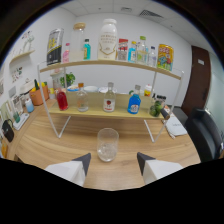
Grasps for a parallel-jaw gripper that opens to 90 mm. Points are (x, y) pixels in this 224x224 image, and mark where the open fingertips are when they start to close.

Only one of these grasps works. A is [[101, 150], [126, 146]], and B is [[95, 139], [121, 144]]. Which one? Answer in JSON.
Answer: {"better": "B", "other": "slips"}

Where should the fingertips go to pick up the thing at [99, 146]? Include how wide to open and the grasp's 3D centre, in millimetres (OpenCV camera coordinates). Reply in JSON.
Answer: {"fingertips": [[94, 140], [121, 142]], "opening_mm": 82, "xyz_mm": [-13, 89, 261]}

